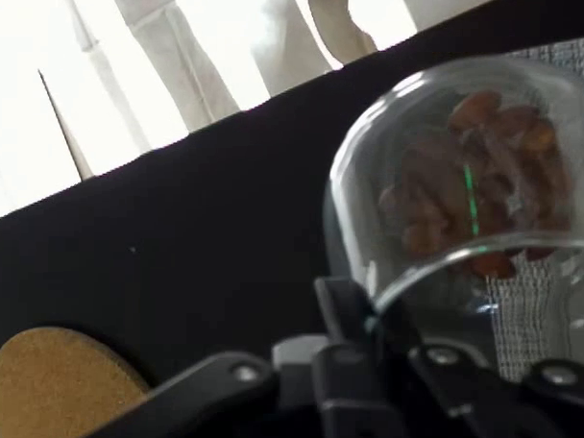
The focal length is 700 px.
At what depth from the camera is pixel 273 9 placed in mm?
1141

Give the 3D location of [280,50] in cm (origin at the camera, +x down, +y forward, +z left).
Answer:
(-27.0, 115.5, 2.0)

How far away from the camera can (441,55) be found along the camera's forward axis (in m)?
0.342

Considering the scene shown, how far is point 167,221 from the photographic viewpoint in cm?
43.9

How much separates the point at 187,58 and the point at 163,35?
0.197ft

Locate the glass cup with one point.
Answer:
(516, 220)

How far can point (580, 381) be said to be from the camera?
0.124m

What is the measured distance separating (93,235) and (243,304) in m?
0.117

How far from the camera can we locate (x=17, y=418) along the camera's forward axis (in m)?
0.551

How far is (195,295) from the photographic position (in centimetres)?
44.9

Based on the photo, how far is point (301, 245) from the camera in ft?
1.336

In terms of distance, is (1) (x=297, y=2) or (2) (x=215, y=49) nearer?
(1) (x=297, y=2)

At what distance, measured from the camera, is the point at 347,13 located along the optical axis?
43.03 inches

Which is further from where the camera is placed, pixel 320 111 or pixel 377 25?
pixel 377 25

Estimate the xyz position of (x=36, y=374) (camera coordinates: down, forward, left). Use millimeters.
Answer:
(120, 524, 198)

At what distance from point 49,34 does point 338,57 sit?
58.8 cm

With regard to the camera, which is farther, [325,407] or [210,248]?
[210,248]

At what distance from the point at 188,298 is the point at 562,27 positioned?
0.261m
